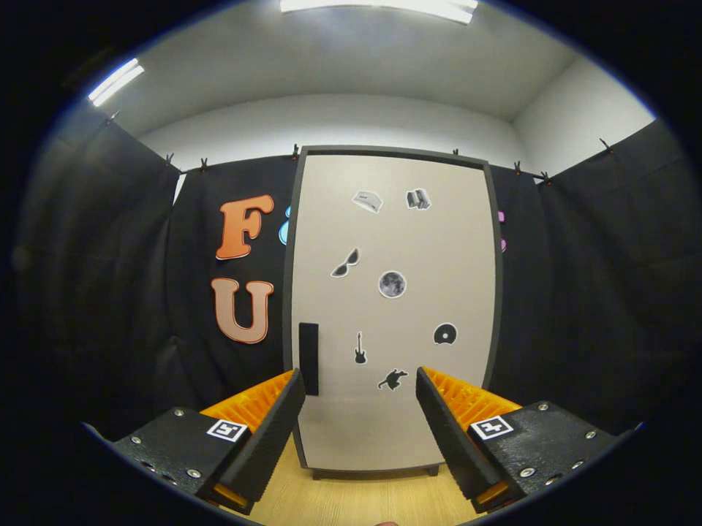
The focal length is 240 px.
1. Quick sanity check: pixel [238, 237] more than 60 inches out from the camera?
no
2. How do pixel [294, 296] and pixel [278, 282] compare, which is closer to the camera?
pixel [294, 296]
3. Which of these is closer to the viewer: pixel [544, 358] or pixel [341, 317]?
pixel [341, 317]
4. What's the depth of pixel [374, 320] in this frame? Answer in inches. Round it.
about 13 inches
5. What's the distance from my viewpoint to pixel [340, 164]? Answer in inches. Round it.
about 15 inches
